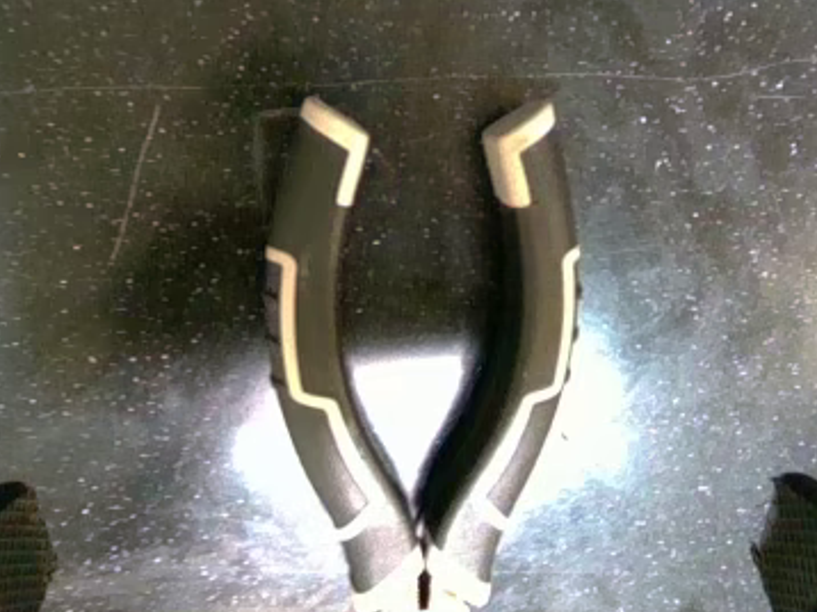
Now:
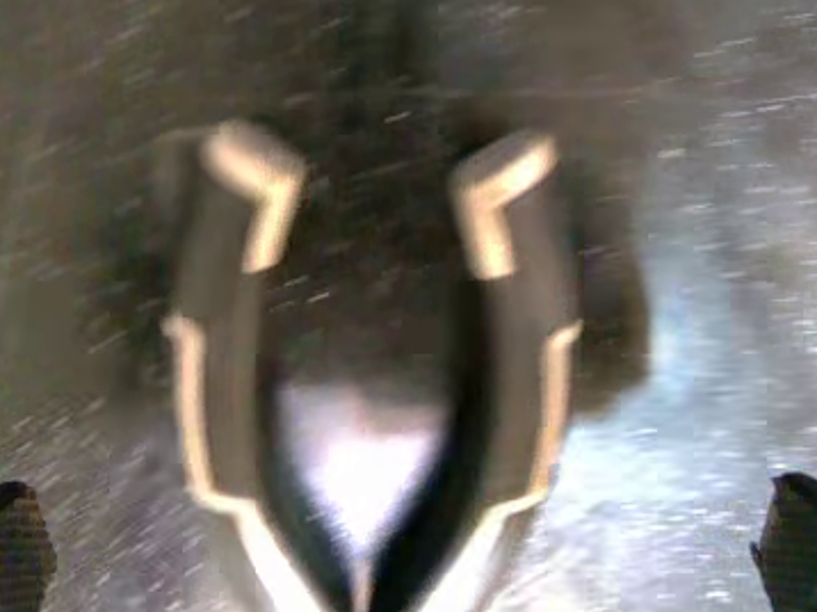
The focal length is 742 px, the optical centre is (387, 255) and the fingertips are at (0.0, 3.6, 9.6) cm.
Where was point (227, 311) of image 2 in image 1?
[317, 240]
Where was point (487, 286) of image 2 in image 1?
[514, 216]
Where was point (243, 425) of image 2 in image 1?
[327, 335]
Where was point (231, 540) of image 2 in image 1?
[316, 433]
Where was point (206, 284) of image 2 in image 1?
[302, 218]
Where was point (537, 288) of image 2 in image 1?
[552, 218]
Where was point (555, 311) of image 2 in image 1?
[566, 238]
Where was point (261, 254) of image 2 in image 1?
[346, 194]
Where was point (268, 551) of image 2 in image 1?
[348, 443]
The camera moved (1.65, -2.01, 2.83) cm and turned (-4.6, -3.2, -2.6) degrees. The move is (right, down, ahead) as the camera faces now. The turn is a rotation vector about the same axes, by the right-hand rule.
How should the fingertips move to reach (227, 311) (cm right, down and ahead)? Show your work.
Match in image 1: (317, 240)
Lens distortion: small
Corrected for the turn = (317, 240) rotated by (4.6, 3.2, 2.6) degrees = (361, 178)
Disparity in x = 361 − 227 = 134 px
Pixels from centre = 361 − 387 = -26 px
Depth = (focal length × move right − pixels from centre × move ahead) / disparity = (742 × 1.65 − (-26) × 2.83) / 134 = (1224.3 − (-73.58)) / 134 = 1297.88 / 134 = 9.7 cm
Right of the camera = (x − centre x) × depth / focal length = (227 − 387) × 9.7 / 742 = -2.1 cm
Down from the camera = (y − centre y) × depth / focal length = (311 − 255) × 9.7 / 742 = 0.7 cm
Offset = (right, down, depth) − fingertips = (-2.1, 0.7, 9.7) − (0.0, 3.6, 9.6) = (-2.1, -2.9, 0.1) cm
Between the fingers? no
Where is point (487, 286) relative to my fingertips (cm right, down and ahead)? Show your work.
Match in image 1: (514, 216)
Lens distortion: small
Corrected for the turn = (514, 216) rotated by (4.6, 3.2, 2.6) degrees = (561, 162)
Disparity in y = 162 − 286 = -124 px
Pixels from centre = 162 − 255 = -93 px
Depth = (focal length × move down − pixels from centre × move ahead) / disparity = (742 × (-2.01) − (-93) × 2.83) / (-124) = (-1491.42 − (-263.19)) / (-124) = -1228.23 / (-124) = 9.9 cm
Right of the camera = (x − centre x) × depth / focal length = (487 − 387) × 9.9 / 742 = 1.3 cm
Down from the camera = (y − centre y) × depth / focal length = (286 − 255) × 9.9 / 742 = 0.4 cm
Offset = (right, down, depth) − fingertips = (1.3, 0.4, 9.9) − (0.0, 3.6, 9.6) = (1.3, -3.2, 0.3) cm
Between the fingers? no
